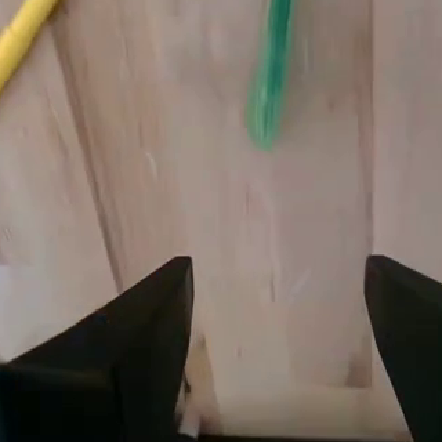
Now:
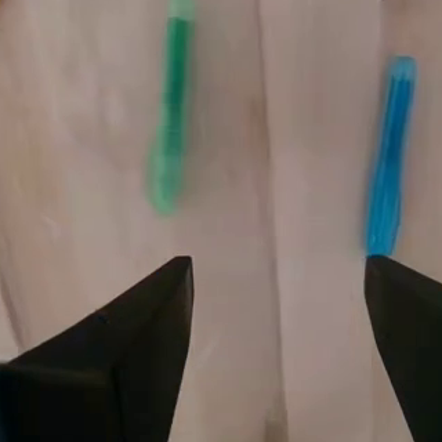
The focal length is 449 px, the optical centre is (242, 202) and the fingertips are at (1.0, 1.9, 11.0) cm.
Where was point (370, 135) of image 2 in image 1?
out of view
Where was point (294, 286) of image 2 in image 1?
[390, 222]
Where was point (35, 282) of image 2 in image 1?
[133, 218]
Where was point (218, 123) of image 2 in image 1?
[322, 55]
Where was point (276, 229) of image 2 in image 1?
[375, 164]
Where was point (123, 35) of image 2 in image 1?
out of view
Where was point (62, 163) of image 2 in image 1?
[164, 98]
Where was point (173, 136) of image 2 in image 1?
[275, 71]
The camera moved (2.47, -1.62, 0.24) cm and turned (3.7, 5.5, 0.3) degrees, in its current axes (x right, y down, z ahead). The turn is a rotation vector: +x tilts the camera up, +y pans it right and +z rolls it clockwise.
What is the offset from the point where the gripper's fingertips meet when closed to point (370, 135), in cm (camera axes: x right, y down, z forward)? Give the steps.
In image 1: out of view, so can't triangulate
Depth by eye ~ 18.7 cm
Right of the camera = (x - centre x) * depth / focal length = (370 - 242) * 18.7 / 449 = 5.3 cm
Down from the camera = (y - centre y) * depth / focal length = (135 - 202) * 18.7 / 449 = -2.8 cm
Offset = (right, down, depth) - fingertips = (5.3, -2.8, 18.7) - (1.0, 1.9, 11.0) = (4.3, -4.7, 7.7) cm
Between the fingers? no
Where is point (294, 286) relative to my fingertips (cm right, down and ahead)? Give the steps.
In image 1: (390, 222)
Lens distortion: small
Without the rotation = (390, 222) rotated by (-3.7, -5.5, -0.3) degrees = (344, 250)
Shift in x = 344 - 294 = 50 px
Pixels from centre = 344 - 242 = 102 px
Depth = (focal length * move right - pixels from centre * move ahead) / shift = (449 * 2.47 - 102 * 0.24) / 50 = (1109.03 - 24.48) / 50 = 1084.55 / 50 = 21.7 cm
Right of the camera = (x - centre x) * depth / focal length = (294 - 242) * 21.7 / 449 = 2.5 cm
Down from the camera = (y - centre y) * depth / focal length = (286 - 202) * 21.7 / 449 = 4.1 cm
Offset = (right, down, depth) - fingertips = (2.5, 4.1, 21.7) - (1.0, 1.9, 11.0) = (1.5, 2.2, 10.7) cm
Between the fingers? no
